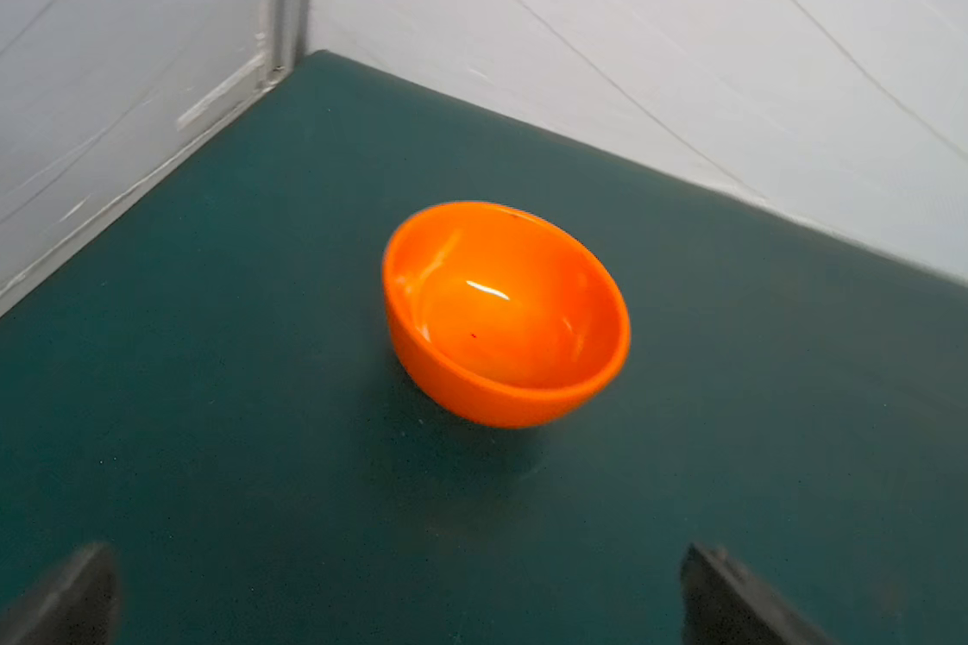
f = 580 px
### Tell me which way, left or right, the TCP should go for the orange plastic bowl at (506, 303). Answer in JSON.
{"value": "right"}

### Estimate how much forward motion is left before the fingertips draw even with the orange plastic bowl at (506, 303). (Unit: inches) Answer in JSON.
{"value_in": 7.6}

